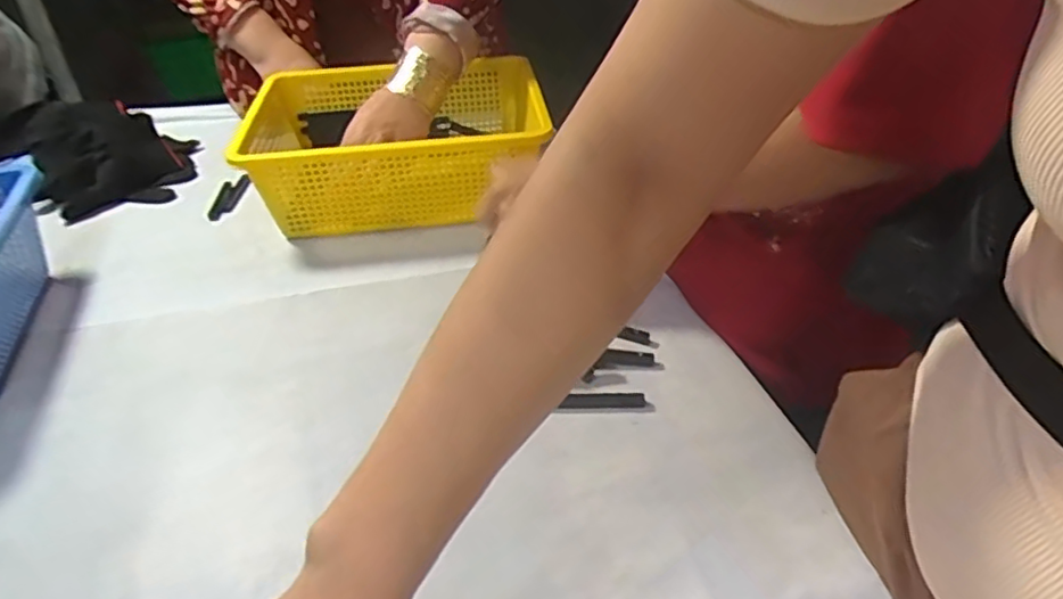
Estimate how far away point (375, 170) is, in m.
0.700
